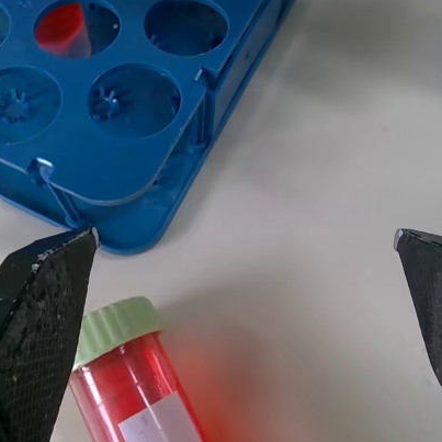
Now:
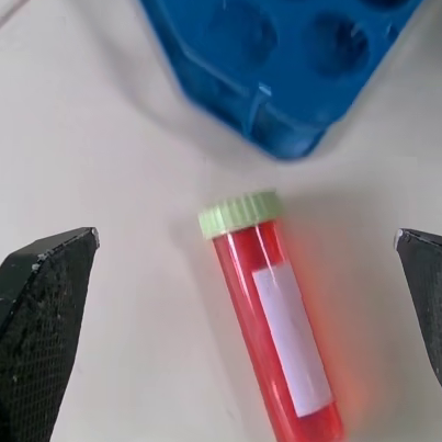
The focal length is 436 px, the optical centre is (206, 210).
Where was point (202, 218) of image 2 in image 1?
hidden
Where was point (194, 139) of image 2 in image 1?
hidden
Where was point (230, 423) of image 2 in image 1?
out of view
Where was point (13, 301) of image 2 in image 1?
on the gripper
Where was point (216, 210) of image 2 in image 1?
hidden
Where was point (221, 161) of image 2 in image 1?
hidden
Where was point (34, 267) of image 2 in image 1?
on the gripper
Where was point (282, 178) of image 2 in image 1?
[157, 275]
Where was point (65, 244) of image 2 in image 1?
on the gripper
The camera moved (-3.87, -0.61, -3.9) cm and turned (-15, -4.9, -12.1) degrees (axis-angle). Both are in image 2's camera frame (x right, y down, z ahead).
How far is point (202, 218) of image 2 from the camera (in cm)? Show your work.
In image 1: hidden, so can't triangulate
Estimated depth ≈ 18.2 cm
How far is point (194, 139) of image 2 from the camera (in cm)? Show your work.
In image 1: hidden, so can't triangulate
Estimated depth ≈ 19.9 cm
